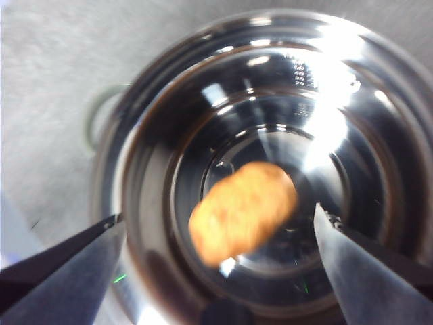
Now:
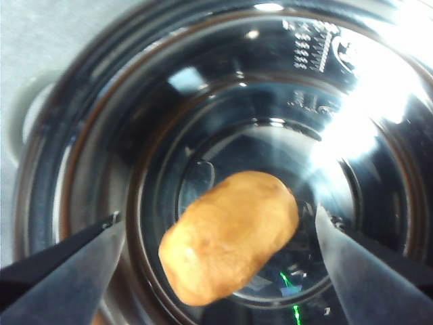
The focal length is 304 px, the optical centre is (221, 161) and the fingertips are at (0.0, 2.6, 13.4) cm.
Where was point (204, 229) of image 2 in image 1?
[223, 202]
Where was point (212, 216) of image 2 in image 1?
[230, 193]
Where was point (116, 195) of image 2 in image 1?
[155, 180]
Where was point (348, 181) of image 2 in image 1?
[337, 171]
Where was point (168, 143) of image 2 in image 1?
[197, 143]
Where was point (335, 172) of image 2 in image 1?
[327, 165]
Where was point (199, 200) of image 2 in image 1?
[218, 182]
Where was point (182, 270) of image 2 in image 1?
[207, 233]
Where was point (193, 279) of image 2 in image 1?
[214, 239]
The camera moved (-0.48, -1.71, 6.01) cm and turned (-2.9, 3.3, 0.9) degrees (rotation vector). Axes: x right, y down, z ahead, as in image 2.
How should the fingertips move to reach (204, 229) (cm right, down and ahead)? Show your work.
Same point in image 1: (223, 202)
Lens distortion: small
Without the rotation = (223, 202) rotated by (2.9, -3.3, -0.9) degrees = (206, 187)
Shift in y = 187 - 229 = -42 px
Pixels from centre = 187 - 161 = 26 px
Depth = (focal length · move down - pixels from centre · move ahead) / shift = (304 · (-1.71) - 26 · 6.01) / (-42) = (-519.84 - 156.26) / (-42) = -676.1 / (-42) = 16.1 cm
Right of the camera = (x - centre x) · depth / focal length = (204 - 221) · 16.1 / 304 = -0.9 cm
Down from the camera = (y - centre y) · depth / focal length = (229 - 161) · 16.1 / 304 = 3.6 cm
From the fingertips = (right, down, depth) - fingertips = (-0.9, 3.6, 16.1) - (0.0, 2.6, 13.4) = (-0.9, 1.0, 2.7) cm
Would closing now pinch that exact spot? no
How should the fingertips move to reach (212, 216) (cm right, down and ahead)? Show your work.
Same point in image 1: (230, 193)
Lens distortion: small
Without the rotation = (230, 193) rotated by (2.9, -3.3, -0.9) degrees = (213, 177)
Shift in y = 177 - 216 = -39 px
Pixels from centre = 177 - 161 = 16 px
Depth = (focal length · move down - pixels from centre · move ahead) / shift = (304 · (-1.71) - 16 · 6.01) / (-39) = (-519.84 - 96.16) / (-39) = -616 / (-39) = 15.8 cm
Right of the camera = (x - centre x) · depth / focal length = (212 - 221) · 15.8 / 304 = -0.5 cm
Down from the camera = (y - centre y) · depth / focal length = (216 - 161) · 15.8 / 304 = 2.9 cm
From the fingertips = (right, down, depth) - fingertips = (-0.5, 2.9, 15.8) - (0.0, 2.6, 13.4) = (-0.5, 0.3, 2.4) cm
Would closing now pinch that exact spot? no
